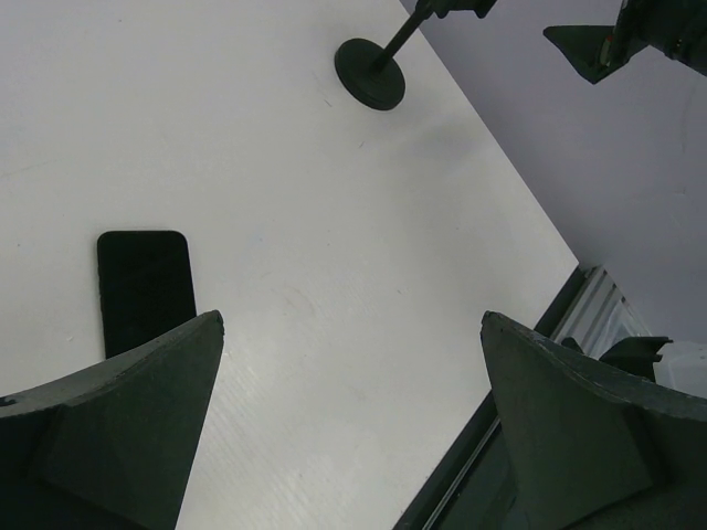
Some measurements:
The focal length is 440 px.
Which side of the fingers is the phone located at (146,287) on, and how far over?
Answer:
Probably 17.3 centimeters left.
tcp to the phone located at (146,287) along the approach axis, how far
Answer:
13.5 centimeters forward.
